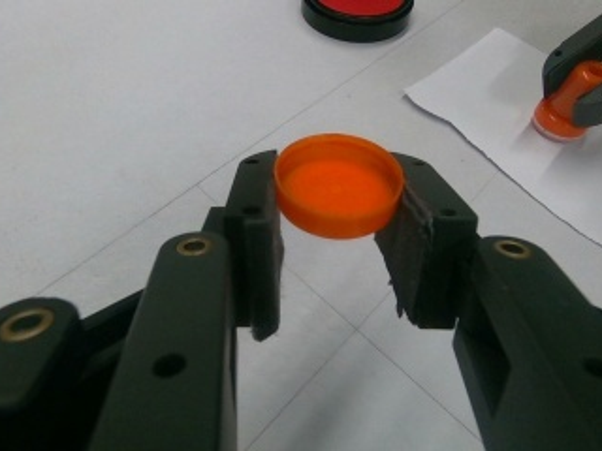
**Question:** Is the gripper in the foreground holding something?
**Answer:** Yes, it has a round object between its fingers.

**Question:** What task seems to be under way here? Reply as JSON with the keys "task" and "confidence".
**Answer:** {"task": "stamping a sheet of paper with an ink stamp, using two grippers", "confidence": "medium"}

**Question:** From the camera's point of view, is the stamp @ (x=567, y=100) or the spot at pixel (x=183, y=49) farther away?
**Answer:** Given the spot at pixel (x=183, y=49) and the stamp @ (x=567, y=100), the farther one from the lens is the spot at pixel (x=183, y=49).

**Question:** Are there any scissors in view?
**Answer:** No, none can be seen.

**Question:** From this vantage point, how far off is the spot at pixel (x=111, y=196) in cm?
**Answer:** The depth of the spot at pixel (x=111, y=196) is 17.5 cm.

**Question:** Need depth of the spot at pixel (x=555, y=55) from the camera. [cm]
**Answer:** The spot at pixel (x=555, y=55) is at a depth of 19.2 cm.

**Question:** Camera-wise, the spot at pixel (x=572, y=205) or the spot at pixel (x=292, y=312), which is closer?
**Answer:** Of the spot at pixel (x=572, y=205) and the spot at pixel (x=292, y=312), the shallower in depth is the spot at pixel (x=292, y=312).

